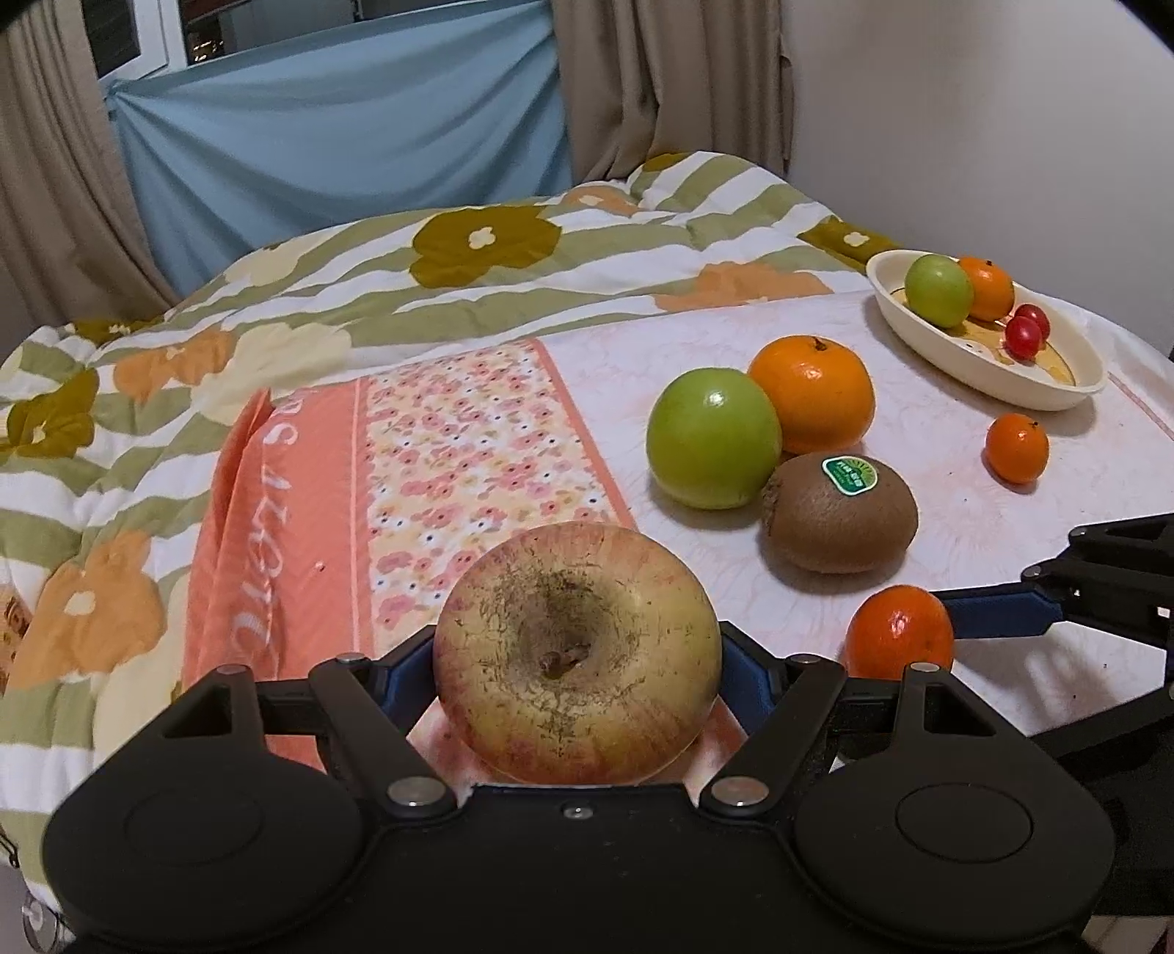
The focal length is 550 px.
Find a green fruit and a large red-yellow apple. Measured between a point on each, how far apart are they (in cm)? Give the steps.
Green fruit: at (715, 439), depth ≈ 19.1 cm
Large red-yellow apple: at (577, 650), depth ≈ 11.8 cm
Gap in the image plane ≈ 7.5 cm
Depth gap = 19.1 - 11.8 = 7.3 cm
Distance = sqrt(gap in the image plane^2 + depth gap^2) = sqrt(7.5^2 + 7.3^2) = 10.5 cm
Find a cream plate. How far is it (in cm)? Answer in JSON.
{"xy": [1025, 385], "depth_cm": 22.6}
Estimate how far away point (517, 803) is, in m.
0.060
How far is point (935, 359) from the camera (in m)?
0.270
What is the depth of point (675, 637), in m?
0.115
